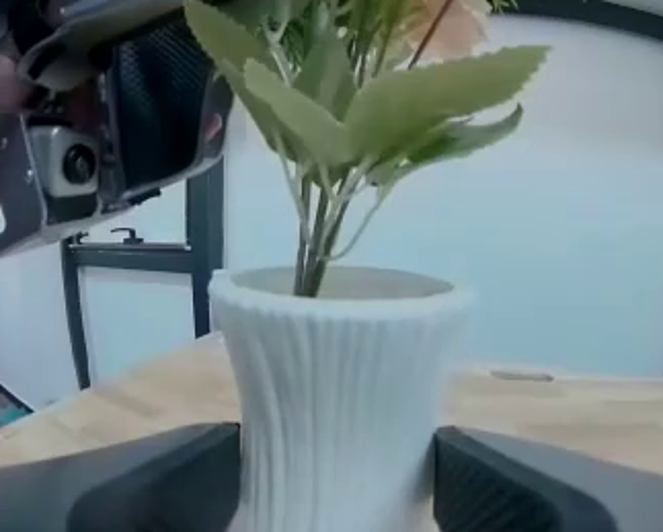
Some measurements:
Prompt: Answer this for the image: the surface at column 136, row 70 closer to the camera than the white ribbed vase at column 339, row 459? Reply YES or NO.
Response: NO

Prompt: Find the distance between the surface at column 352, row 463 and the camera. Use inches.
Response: about 2.8 inches

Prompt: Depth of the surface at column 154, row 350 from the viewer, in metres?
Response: about 1.203 metres

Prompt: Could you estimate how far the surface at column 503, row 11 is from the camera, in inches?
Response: about 29.5 inches

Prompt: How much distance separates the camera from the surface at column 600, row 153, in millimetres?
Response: about 734 millimetres

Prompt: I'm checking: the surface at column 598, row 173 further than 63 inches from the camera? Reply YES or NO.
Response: NO

